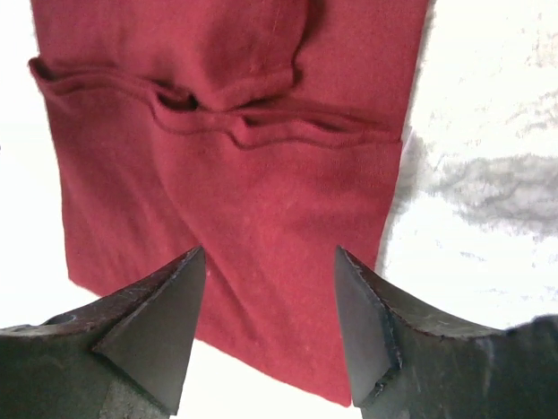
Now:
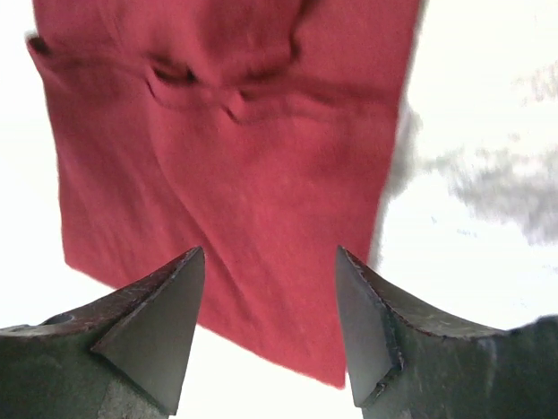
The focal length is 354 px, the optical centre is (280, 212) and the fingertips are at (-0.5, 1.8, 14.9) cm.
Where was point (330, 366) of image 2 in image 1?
[335, 384]
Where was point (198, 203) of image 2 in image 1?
[202, 223]
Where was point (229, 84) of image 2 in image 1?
[232, 110]
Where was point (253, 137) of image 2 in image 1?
[257, 161]
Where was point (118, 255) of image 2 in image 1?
[123, 272]
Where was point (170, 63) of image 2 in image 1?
[173, 88]
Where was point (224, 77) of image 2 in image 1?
[227, 103]
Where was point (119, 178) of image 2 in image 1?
[122, 198]
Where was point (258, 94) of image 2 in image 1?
[261, 120]
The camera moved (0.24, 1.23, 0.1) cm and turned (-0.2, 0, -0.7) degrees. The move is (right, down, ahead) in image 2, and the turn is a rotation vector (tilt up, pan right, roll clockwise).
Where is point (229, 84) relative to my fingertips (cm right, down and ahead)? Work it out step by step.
Match in image 1: (232, 110)
Lens distortion: small
With the camera's turn undone = (232, 110) rotated by (0.2, 0, 0.7) degrees = (233, 108)
Disparity in y = 108 - 84 = 24 px
Pixels from centre = 108 - 212 = -104 px
Depth = (focal length * move down - pixels from centre * move ahead) / disparity = (354 * 1.23 - (-104) * 0.1) / 24 = (435.42 - (-10.4)) / 24 = 445.82 / 24 = 18.6 cm
Right of the camera = (x - centre x) * depth / focal length = (229 - 280) * 18.6 / 354 = -2.7 cm
Down from the camera = (y - centre y) * depth / focal length = (84 - 212) * 18.6 / 354 = -6.7 cm
Offset = (right, down, depth) - fingertips = (-2.7, -6.7, 18.6) - (-0.5, 1.8, 14.9) = (-2.2, -8.5, 3.7) cm
Between the fingers? no
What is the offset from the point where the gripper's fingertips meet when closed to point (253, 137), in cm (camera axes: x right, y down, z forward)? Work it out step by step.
Match in image 1: (257, 161)
Lens distortion: small
With the camera's turn undone = (257, 161) rotated by (0.2, 0, 0.7) degrees = (258, 159)
Disparity in y = 159 - 137 = 22 px
Pixels from centre = 159 - 212 = -53 px
Depth = (focal length * move down - pixels from centre * move ahead) / disparity = (354 * 1.23 - (-53) * 0.1) / 22 = (435.42 - (-5.3)) / 22 = 440.72 / 22 = 20.0 cm
Right of the camera = (x - centre x) * depth / focal length = (253 - 280) * 20.0 / 354 = -1.5 cm
Down from the camera = (y - centre y) * depth / focal length = (137 - 212) * 20.0 / 354 = -4.2 cm
Offset = (right, down, depth) - fingertips = (-1.5, -4.2, 20.0) - (-0.5, 1.8, 14.9) = (-1.0, -6.0, 5.1) cm
Between the fingers? no
